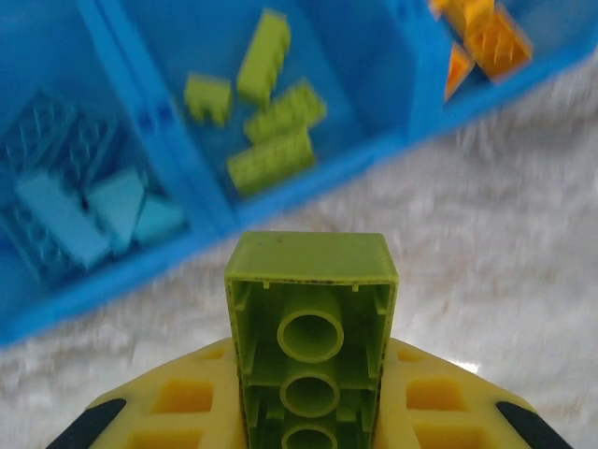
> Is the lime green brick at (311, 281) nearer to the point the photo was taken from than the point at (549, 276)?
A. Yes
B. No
A.
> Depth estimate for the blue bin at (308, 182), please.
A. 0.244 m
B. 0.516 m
A.
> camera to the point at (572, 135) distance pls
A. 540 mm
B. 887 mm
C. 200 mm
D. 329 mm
D.
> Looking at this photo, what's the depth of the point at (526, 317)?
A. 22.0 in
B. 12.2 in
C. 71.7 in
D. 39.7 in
B.
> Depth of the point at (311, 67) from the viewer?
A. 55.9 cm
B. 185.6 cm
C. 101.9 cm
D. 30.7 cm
D.
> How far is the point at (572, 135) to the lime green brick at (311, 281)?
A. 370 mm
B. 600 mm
A.
